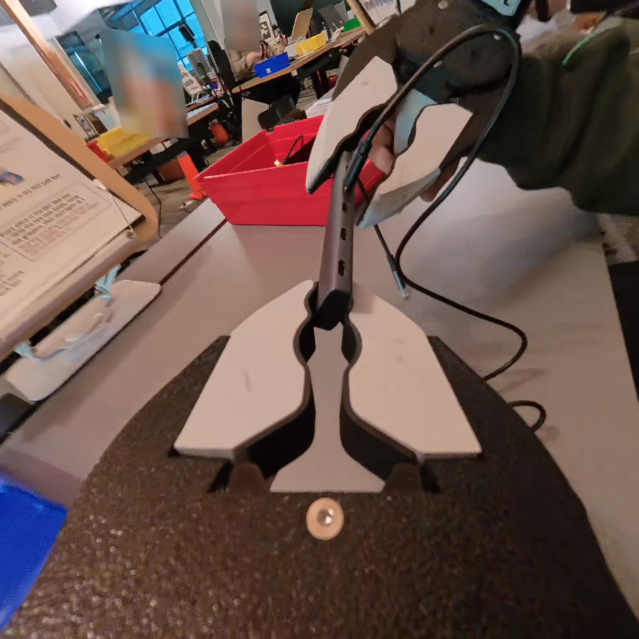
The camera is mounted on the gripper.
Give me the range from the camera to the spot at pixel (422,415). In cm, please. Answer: 7.0 cm
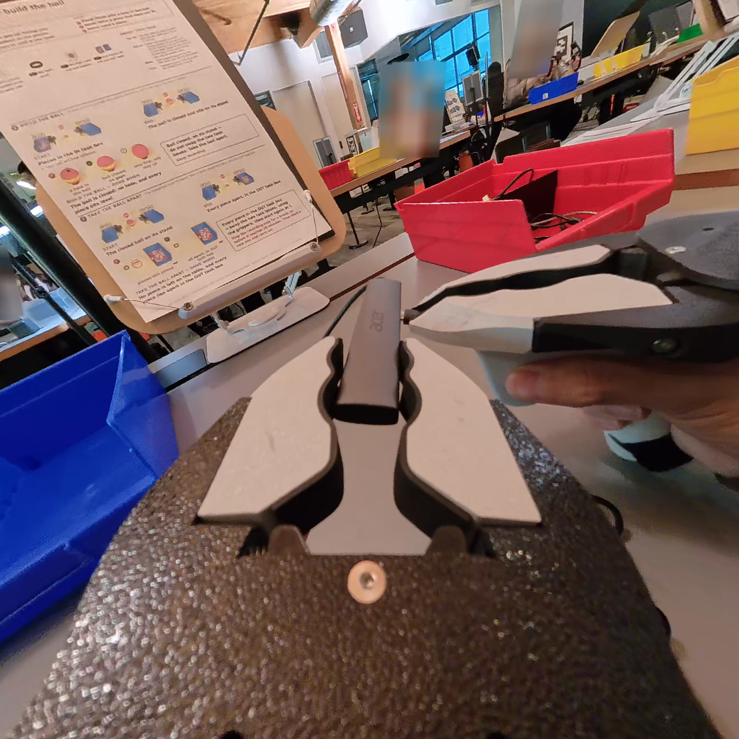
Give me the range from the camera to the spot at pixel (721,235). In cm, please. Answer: 11.9 cm
